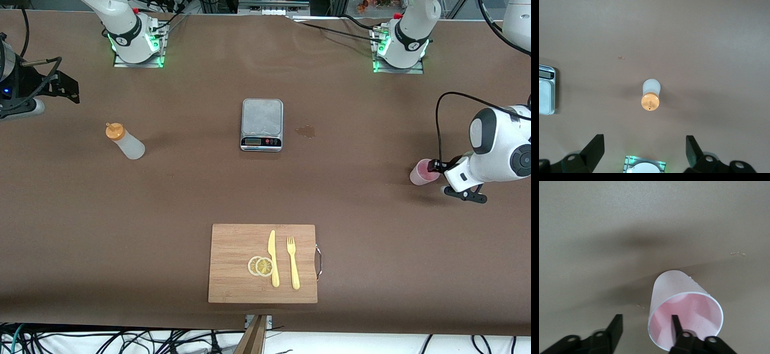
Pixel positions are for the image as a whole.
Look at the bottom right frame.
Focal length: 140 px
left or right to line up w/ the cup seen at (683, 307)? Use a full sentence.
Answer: The cup seen at (683, 307) is positioned to the gripper's right.
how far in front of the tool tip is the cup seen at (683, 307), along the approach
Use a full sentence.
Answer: The cup seen at (683, 307) lies ahead of the gripper tips, along the gripper axis, by 4.0 cm.
